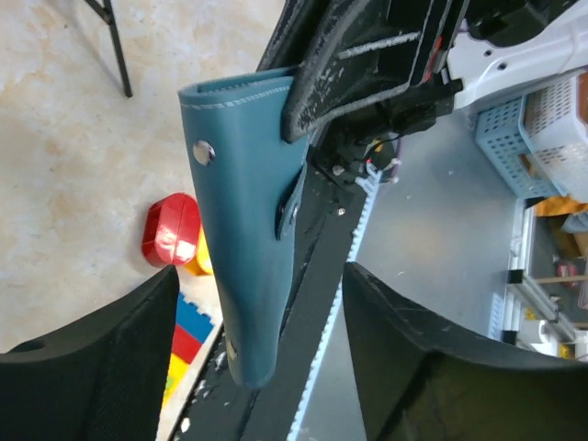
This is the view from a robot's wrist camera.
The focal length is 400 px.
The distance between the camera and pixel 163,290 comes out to 11.8 cm.
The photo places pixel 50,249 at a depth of 29.1 cm.
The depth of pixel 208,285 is 37.6 cm.
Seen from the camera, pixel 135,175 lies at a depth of 34.5 cm.
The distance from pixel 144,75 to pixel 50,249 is 18.3 cm.
